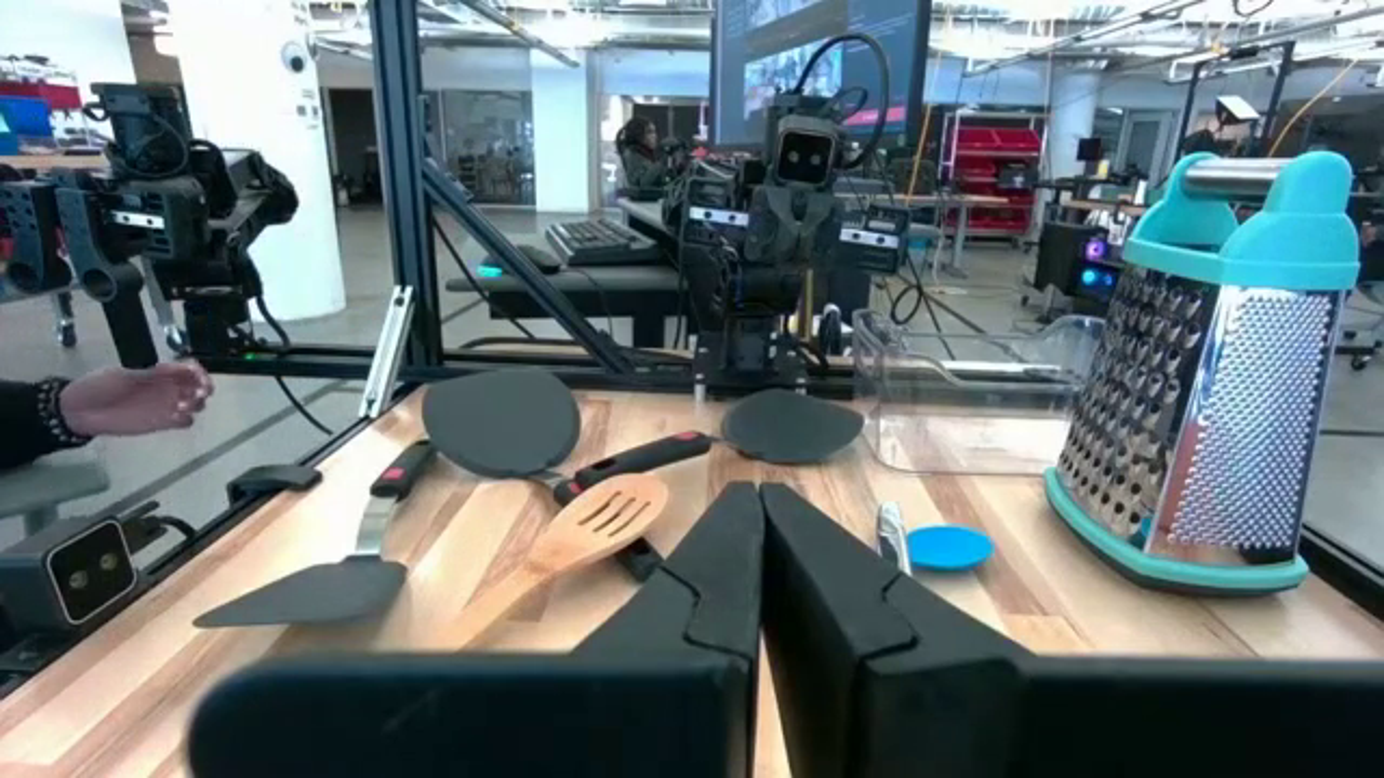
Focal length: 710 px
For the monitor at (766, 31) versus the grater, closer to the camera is the grater.
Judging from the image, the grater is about 25.7cm long.
